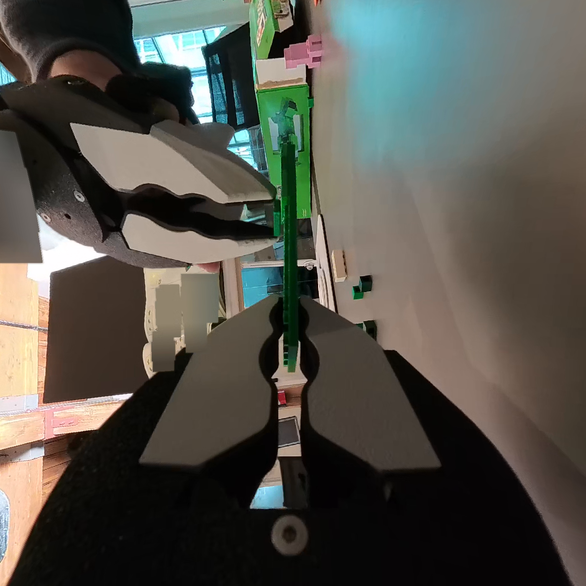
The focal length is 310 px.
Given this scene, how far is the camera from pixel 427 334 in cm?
14.6

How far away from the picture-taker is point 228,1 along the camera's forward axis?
370.0cm

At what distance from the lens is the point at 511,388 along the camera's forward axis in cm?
9.0

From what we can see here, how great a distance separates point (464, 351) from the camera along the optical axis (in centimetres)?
11.4

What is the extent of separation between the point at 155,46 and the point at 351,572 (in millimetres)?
5459

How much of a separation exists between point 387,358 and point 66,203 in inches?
7.24

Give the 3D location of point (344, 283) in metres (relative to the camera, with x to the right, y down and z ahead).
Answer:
(0.060, -0.008, 0.364)

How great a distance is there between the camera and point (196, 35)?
13.431 ft

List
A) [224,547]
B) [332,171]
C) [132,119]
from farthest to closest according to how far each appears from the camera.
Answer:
[332,171], [132,119], [224,547]

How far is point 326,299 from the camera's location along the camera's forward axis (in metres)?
0.50

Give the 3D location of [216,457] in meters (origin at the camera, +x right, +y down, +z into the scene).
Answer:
(-0.016, 0.035, 0.062)

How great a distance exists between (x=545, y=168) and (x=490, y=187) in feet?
0.06

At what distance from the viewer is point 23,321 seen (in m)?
2.77

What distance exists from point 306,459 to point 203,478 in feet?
0.09

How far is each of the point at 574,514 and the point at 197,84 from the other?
5.67 metres

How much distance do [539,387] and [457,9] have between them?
0.12 m

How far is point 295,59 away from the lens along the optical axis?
35.6cm

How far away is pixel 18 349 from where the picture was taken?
8.729ft

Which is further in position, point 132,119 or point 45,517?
point 132,119

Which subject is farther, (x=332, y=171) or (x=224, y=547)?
(x=332, y=171)

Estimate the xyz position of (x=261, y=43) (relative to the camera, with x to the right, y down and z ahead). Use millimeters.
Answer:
(-43, -331, 450)

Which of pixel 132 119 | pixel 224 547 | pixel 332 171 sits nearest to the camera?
pixel 224 547
